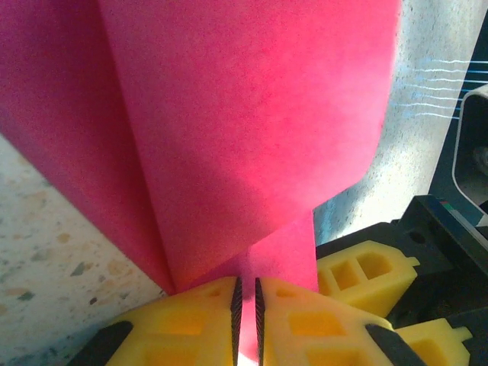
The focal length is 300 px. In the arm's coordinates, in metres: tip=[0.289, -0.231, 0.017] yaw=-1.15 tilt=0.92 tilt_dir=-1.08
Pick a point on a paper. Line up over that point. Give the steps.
Paper: at (244, 114)
Spot straight below the gripper: (246, 291)
Gap right in the image: about 0.001 m
Gap up in the image: about 0.054 m
Image right, in the arm's axes = (cos(yaw), sin(yaw)) = (cos(-1.15), sin(-1.15)) = (0.408, -0.913)
Image up, in the arm's axes = (-sin(yaw), cos(yaw)) = (0.913, 0.408)
Move = gap right * image right + gap up * image up = 0.001 * (0.408, -0.913) + 0.054 * (0.913, 0.408) = (0.050, 0.021) m
Goal = tip + move = (0.289, -0.231) + (0.050, 0.021) = (0.339, -0.210) m
Length of the move = sqrt(0.050^2 + 0.021^2) = 0.054 m
Already lined up (within 0.02 m)? 0.054 >= 0.02, so no
